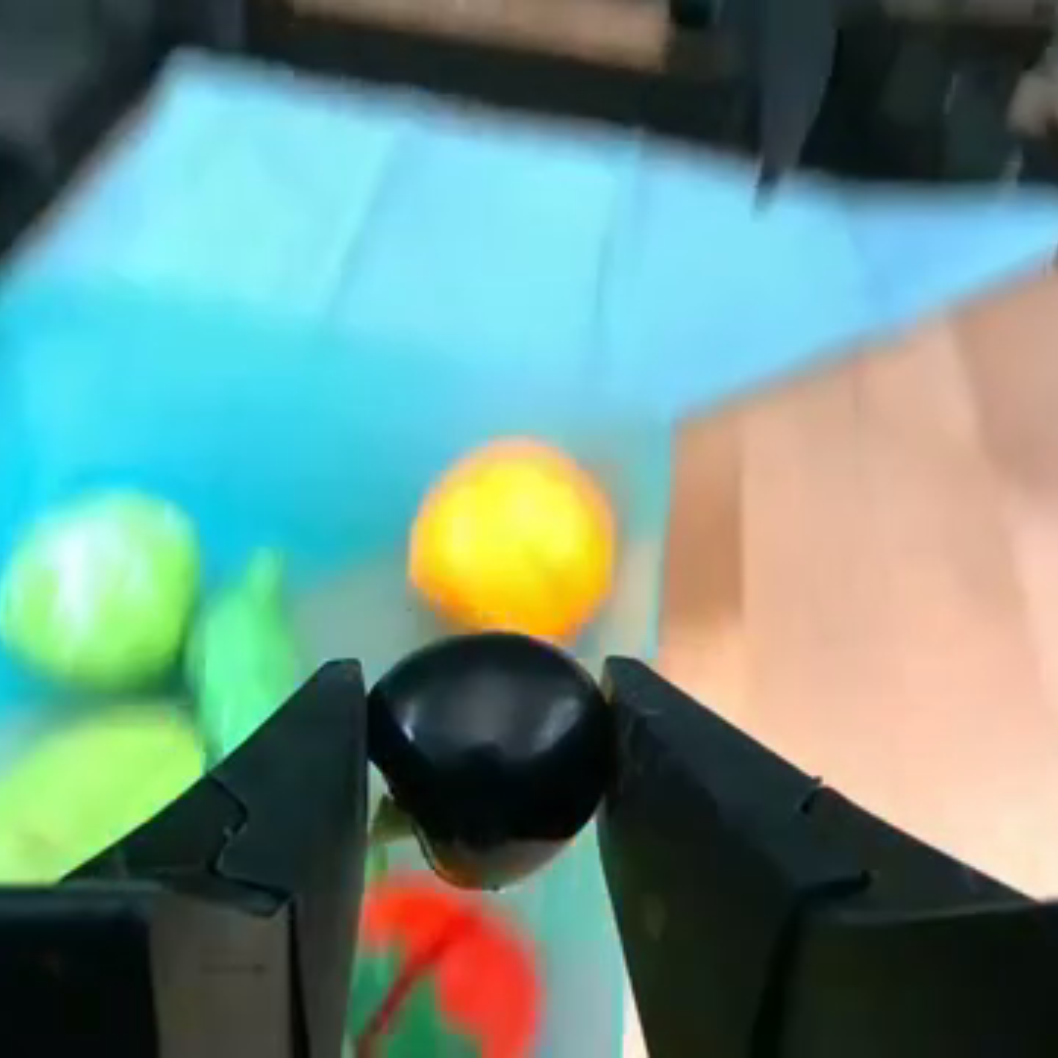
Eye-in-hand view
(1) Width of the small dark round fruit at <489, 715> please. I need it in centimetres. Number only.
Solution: 2.2
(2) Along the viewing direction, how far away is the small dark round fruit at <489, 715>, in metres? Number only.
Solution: 0.089
